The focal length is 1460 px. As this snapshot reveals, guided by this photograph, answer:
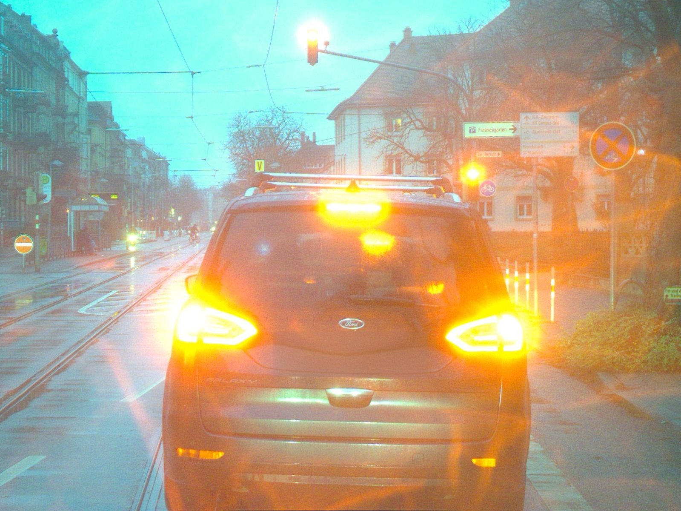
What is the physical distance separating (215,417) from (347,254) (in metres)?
0.97

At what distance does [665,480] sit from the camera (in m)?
9.52

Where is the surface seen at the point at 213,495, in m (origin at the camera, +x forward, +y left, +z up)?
(6.70, 0.58, -1.09)

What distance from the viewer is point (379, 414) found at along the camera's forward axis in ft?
21.7

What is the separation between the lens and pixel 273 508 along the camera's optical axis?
6.65 metres

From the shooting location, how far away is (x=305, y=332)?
6714 millimetres

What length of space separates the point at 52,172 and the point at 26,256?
310cm

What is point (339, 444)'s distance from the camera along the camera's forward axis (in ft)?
21.8

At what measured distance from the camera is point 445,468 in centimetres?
666

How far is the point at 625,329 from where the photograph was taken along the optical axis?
16342 mm

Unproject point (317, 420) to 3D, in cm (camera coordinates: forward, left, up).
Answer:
(663, 11, -74)

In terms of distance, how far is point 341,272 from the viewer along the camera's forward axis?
6.71m

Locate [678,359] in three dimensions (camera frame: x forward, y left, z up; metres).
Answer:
(15.60, -3.61, -1.10)

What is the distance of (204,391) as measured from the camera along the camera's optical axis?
22.2 feet

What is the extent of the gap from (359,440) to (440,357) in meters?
0.53

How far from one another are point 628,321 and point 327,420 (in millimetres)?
11147

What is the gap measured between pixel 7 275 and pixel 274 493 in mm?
42901

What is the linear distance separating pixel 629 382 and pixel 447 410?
359 inches
